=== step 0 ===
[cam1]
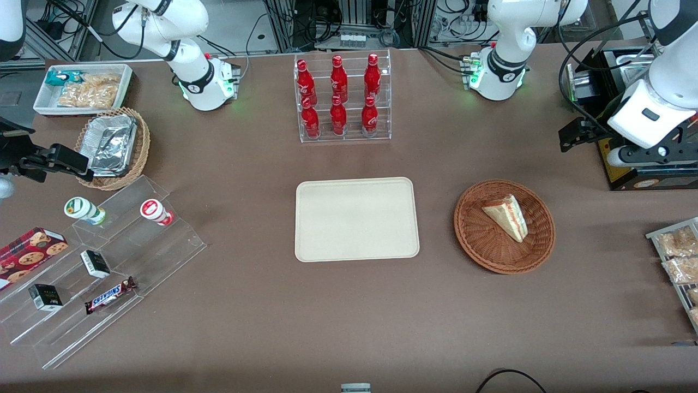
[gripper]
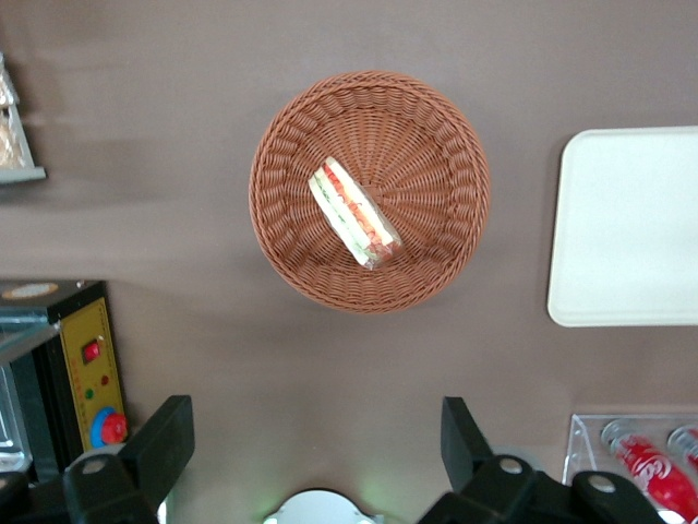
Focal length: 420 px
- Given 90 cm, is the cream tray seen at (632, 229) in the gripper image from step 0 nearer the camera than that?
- Yes
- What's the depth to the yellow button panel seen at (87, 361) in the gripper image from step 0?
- That's 56.6 cm.
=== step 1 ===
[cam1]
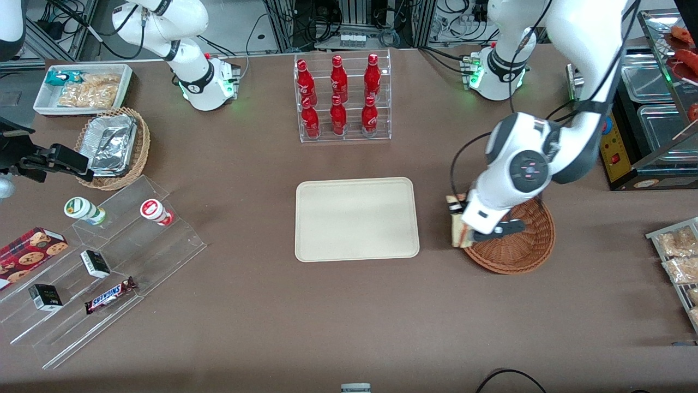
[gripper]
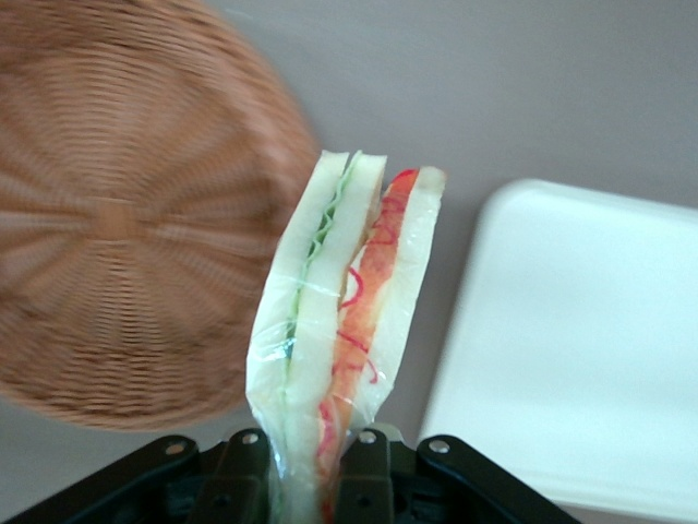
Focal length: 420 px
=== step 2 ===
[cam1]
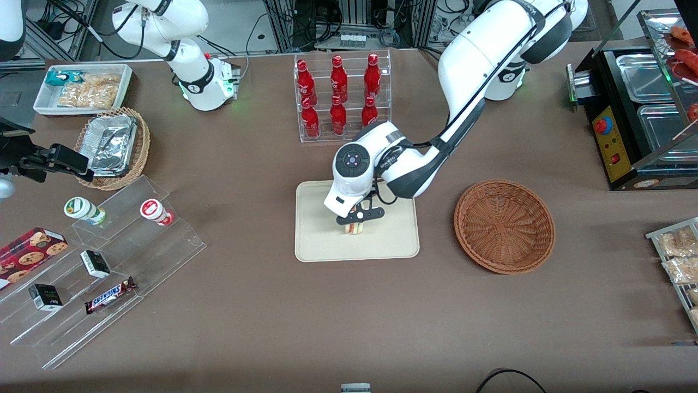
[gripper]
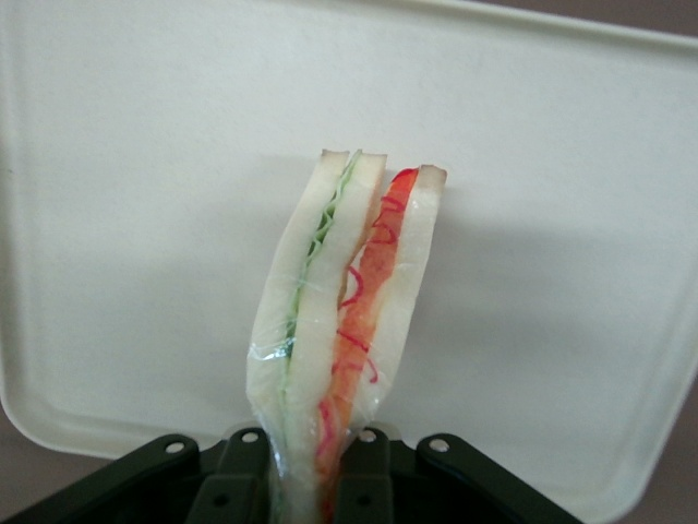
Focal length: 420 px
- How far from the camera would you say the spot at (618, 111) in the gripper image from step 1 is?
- The depth is 27.9 cm.
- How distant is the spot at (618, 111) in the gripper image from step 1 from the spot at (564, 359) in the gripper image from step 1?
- They're about 18.6 cm apart.
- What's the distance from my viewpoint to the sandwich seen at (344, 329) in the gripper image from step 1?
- The camera is 12.2 cm from the sandwich seen at (344, 329) in the gripper image from step 1.
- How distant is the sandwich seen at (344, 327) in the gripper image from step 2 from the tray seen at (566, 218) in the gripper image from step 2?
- Roughly 13.8 cm in a straight line.
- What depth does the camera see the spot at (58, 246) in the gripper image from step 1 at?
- The camera is 30.6 cm from the spot at (58, 246) in the gripper image from step 1.
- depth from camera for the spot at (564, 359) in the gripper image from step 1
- Maybe 33.6 cm.
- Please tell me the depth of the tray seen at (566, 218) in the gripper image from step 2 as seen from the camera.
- Maybe 20.9 cm.
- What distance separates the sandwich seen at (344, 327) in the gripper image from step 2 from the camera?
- It's 13.6 cm away.
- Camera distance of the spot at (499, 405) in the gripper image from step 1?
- 35.0 cm or so.
